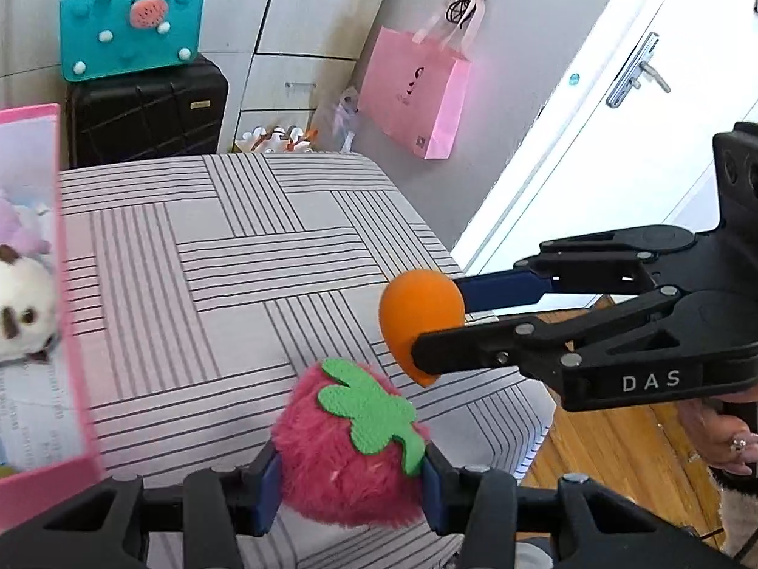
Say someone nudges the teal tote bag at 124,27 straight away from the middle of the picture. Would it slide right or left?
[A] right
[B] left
B
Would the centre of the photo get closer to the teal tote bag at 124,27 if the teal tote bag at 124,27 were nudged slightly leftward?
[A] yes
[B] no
B
